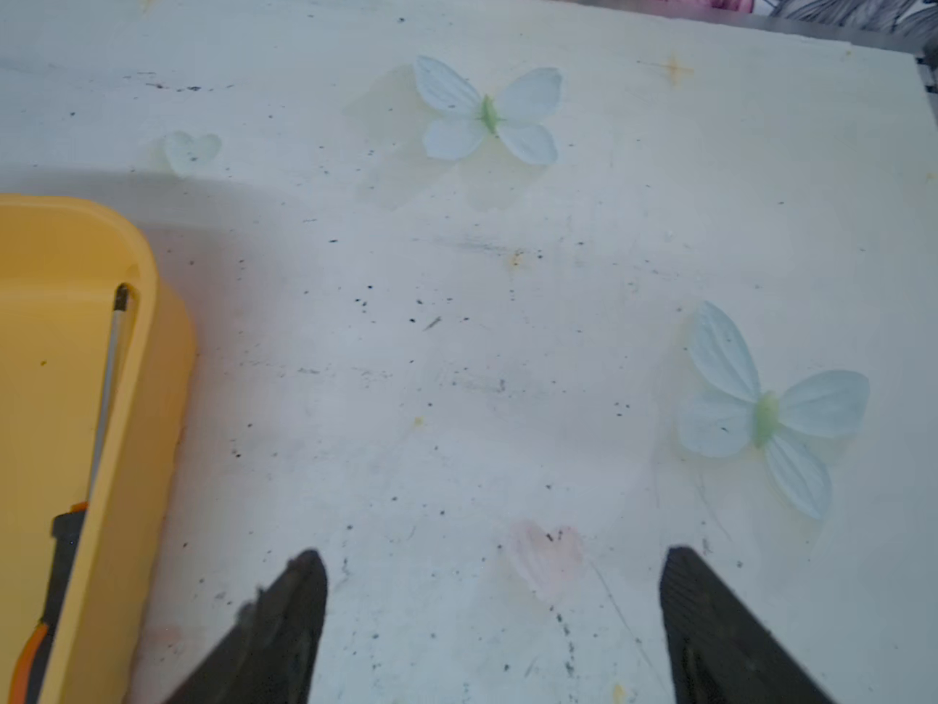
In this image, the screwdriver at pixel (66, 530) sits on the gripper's left.
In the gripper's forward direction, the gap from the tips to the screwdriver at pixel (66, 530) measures 7.7 centimetres.
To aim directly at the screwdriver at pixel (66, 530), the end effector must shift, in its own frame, down.
